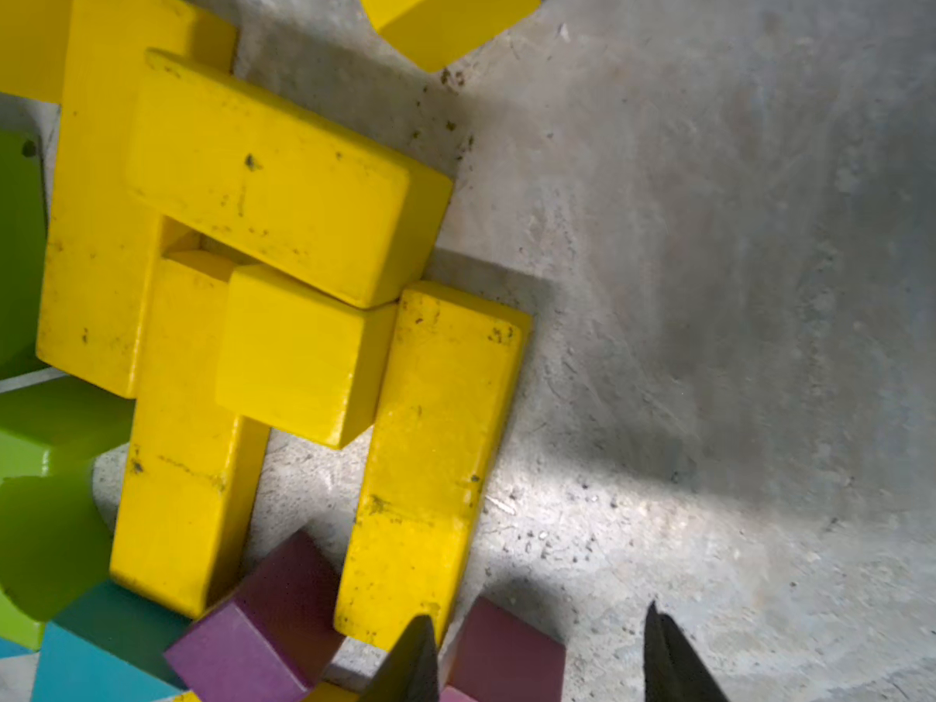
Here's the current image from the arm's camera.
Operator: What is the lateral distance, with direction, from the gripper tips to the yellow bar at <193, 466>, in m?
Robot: That's 0.09 m to the left.
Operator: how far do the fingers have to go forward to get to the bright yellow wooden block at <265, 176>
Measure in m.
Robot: About 0.05 m, forward only.
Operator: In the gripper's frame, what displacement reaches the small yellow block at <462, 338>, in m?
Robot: It's 0.02 m to the left, 0.04 m up and 0.05 m forward.
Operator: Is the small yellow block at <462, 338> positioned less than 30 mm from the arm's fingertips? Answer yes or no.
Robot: no
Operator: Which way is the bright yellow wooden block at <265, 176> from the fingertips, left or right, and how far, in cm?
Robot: Looks like 5 cm to the left.
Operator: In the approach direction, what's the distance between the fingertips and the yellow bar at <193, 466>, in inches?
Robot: Roughly 2 in ahead of the tips.
